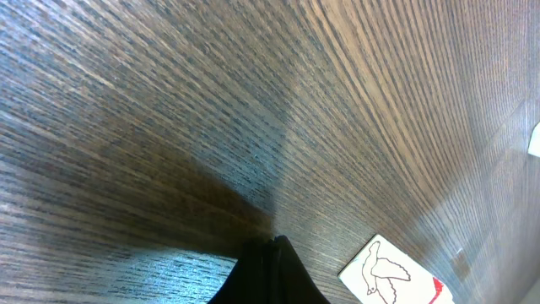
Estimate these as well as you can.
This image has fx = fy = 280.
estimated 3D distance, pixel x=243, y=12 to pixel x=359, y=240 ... 11.4 centimetres
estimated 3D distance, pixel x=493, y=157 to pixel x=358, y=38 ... 16.7 centimetres
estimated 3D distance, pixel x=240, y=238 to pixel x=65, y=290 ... 4.8 centimetres
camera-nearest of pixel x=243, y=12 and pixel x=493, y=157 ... pixel x=243, y=12
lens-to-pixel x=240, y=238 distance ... 9.2 centimetres
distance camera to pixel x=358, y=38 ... 8.5 centimetres
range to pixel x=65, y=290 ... 6.8 centimetres
